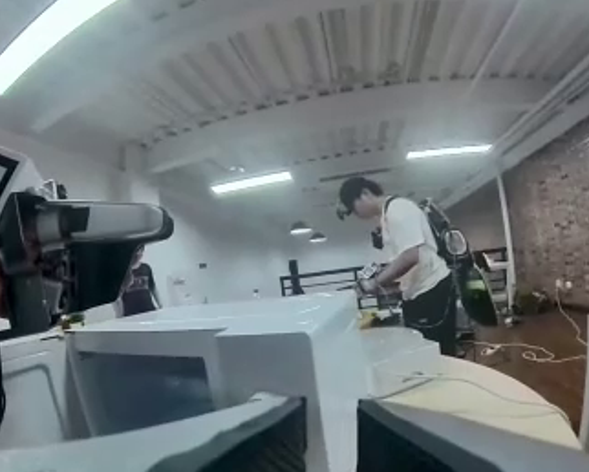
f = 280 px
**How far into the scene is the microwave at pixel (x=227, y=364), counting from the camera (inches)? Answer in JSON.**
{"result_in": 8.7}

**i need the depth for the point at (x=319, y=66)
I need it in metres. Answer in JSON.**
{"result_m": 2.413}

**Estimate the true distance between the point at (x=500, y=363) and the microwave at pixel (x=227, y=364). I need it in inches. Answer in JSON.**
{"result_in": 97.3}

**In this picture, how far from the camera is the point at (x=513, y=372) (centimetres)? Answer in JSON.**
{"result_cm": 152.9}

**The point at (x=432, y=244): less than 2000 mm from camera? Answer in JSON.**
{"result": true}

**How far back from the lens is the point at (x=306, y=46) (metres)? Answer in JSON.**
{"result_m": 2.143}

